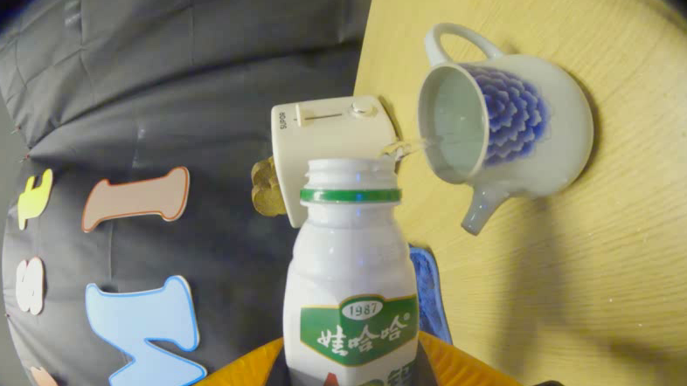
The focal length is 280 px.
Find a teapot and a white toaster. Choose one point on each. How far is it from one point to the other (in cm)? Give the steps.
Teapot: at (503, 125), depth ≈ 9.4 cm
White toaster: at (329, 134), depth ≈ 34.7 cm
Offset in the image plane ≈ 11.7 cm
Depth offset = 34.7 - 9.4 = 25.3 cm
Straight-line distance = √(offset in the image plane² + depth offset²) = √(11.7² + 25.3²) = 27.9 cm
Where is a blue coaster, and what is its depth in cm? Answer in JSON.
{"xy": [427, 291], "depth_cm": 33.2}
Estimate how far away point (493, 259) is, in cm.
21.6
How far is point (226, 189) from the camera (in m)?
0.558
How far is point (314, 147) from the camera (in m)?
0.342
